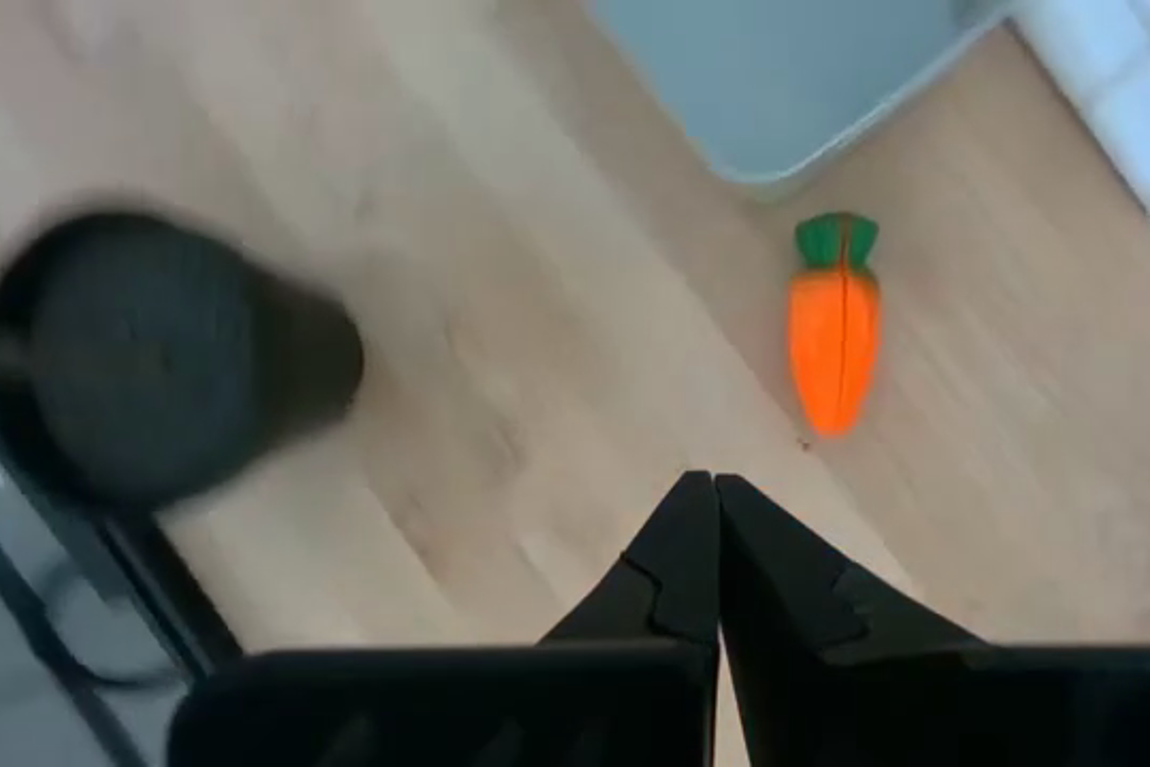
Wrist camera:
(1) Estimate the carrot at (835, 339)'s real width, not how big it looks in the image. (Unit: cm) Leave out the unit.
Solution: 3.6
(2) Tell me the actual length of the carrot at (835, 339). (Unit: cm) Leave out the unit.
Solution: 9.1
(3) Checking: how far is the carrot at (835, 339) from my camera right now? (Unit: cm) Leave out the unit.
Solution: 27.6
